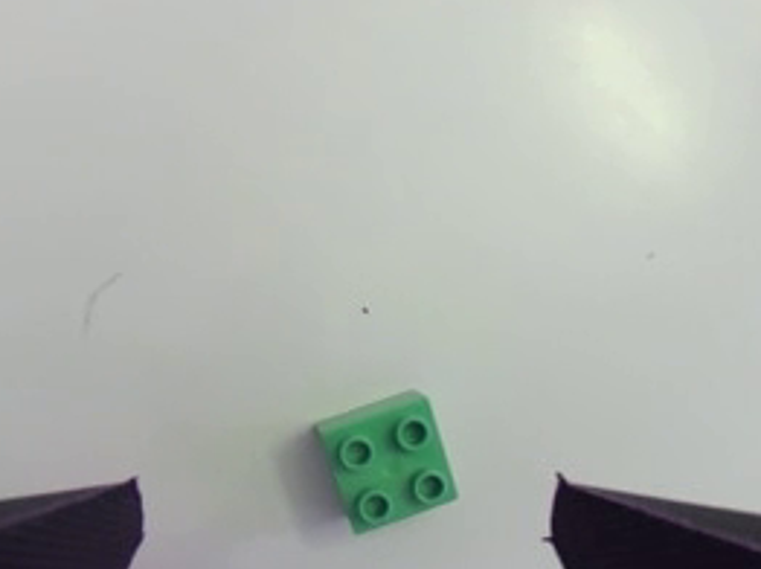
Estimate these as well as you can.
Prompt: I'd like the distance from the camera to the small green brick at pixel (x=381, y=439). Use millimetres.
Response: 179 mm

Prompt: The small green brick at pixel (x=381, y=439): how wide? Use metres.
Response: 0.031 m

